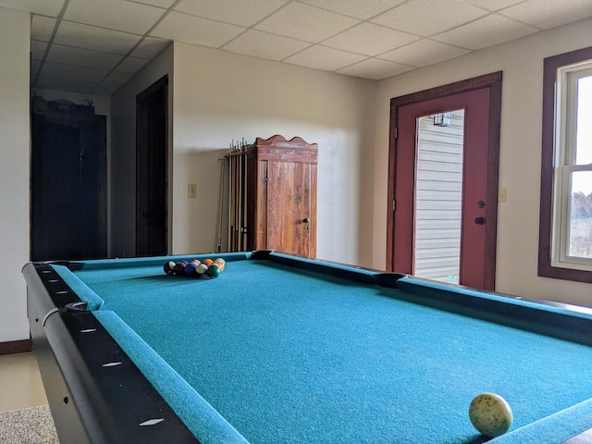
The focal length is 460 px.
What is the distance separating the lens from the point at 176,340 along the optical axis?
112 centimetres

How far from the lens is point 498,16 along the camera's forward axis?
307 centimetres

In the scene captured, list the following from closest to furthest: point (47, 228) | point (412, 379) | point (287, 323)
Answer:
1. point (412, 379)
2. point (287, 323)
3. point (47, 228)

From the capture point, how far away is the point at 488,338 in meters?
1.19

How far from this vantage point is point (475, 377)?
0.91 meters

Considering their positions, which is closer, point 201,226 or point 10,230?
point 10,230

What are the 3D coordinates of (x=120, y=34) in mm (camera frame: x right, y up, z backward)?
(-1343, 1435, -3488)

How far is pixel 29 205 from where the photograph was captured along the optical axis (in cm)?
328

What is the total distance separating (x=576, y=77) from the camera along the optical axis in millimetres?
3199

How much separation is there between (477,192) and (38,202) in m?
4.76

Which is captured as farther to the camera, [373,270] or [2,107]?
[2,107]

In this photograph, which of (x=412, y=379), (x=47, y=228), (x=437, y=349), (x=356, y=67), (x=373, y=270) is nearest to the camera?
(x=412, y=379)

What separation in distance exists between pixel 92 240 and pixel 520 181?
4737mm

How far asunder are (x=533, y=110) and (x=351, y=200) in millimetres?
1841

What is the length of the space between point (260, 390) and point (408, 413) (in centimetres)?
26

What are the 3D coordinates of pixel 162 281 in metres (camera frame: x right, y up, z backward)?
(-0.57, -0.26, -1.96)

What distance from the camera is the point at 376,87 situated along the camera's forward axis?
479cm

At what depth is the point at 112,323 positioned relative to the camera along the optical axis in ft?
3.46

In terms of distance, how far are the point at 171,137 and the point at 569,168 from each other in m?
3.02

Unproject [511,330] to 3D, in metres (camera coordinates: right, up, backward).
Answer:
(0.60, -0.30, -1.26)

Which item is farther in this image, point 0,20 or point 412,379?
point 0,20

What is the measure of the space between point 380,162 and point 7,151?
130 inches

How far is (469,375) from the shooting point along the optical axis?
0.93m
